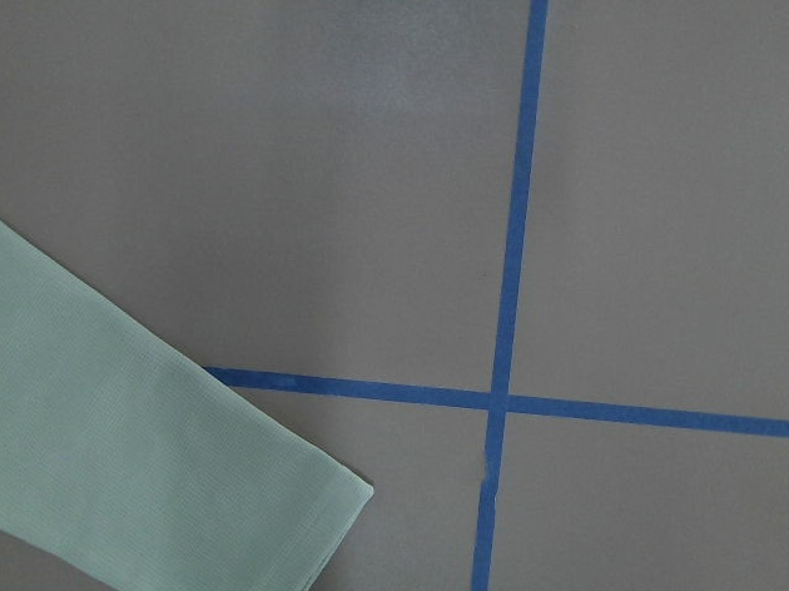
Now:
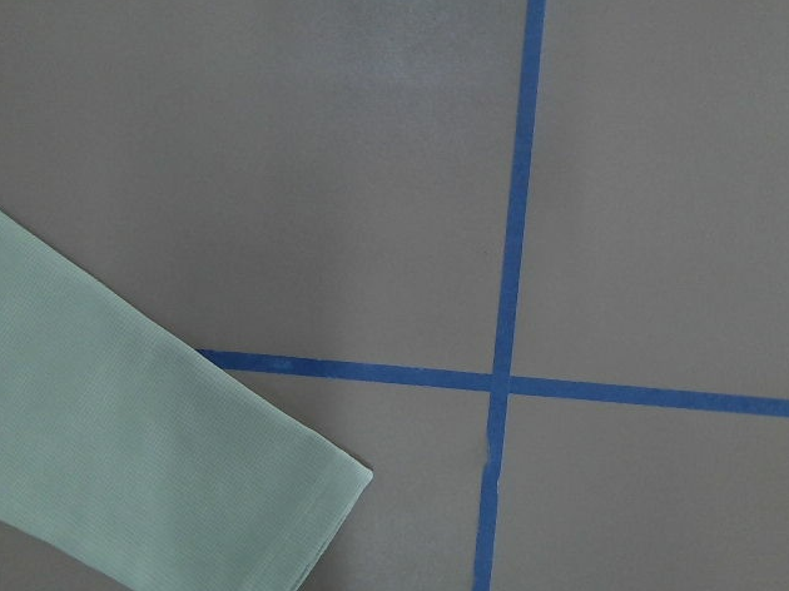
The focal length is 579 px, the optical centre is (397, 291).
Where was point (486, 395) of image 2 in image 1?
[484, 413]
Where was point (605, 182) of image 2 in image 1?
[601, 207]
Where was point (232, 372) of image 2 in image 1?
[238, 390]
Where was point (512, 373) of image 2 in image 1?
[510, 392]
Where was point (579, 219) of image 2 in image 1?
[575, 243]
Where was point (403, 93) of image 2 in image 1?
[406, 119]
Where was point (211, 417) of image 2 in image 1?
[216, 433]
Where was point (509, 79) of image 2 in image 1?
[508, 107]
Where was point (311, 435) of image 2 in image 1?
[313, 451]
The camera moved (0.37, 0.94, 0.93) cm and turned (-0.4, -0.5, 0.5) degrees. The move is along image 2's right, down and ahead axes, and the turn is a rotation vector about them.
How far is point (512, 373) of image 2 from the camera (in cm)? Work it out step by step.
Same point in image 1: (510, 392)
Lens distortion: small
Without the rotation = (510, 392) rotated by (0.4, 0.5, -0.5) degrees = (516, 387)
Shift in y = 387 - 373 = 14 px
Pixels from centre = 387 - 291 = 96 px
Depth = (focal length * move down - pixels from centre * move ahead) / shift = (579 * 0.94 - 96 * 0.93) / 14 = (544.26 - 89.28) / 14 = 454.98 / 14 = 32.5 cm
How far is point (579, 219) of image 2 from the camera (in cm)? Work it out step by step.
Same point in image 1: (575, 243)
Lens distortion: small
Without the rotation = (575, 243) rotated by (0.4, 0.5, -0.5) degrees = (580, 237)
Shift in y = 237 - 219 = 18 px
Pixels from centre = 237 - 291 = -54 px
Depth = (focal length * move down - pixels from centre * move ahead) / shift = (579 * 0.94 - (-54) * 0.93) / 18 = (544.26 - (-50.22)) / 18 = 594.48 / 18 = 33.0 cm
